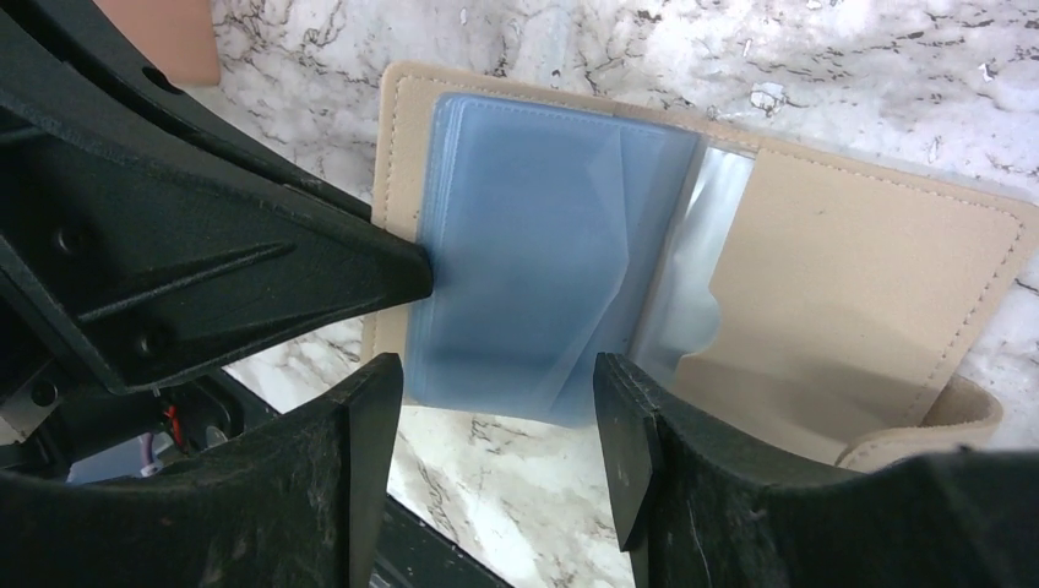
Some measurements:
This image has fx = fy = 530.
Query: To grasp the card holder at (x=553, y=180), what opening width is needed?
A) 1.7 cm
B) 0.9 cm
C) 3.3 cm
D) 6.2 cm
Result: D) 6.2 cm
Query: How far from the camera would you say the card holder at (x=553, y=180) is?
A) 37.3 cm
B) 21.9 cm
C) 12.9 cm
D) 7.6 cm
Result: C) 12.9 cm
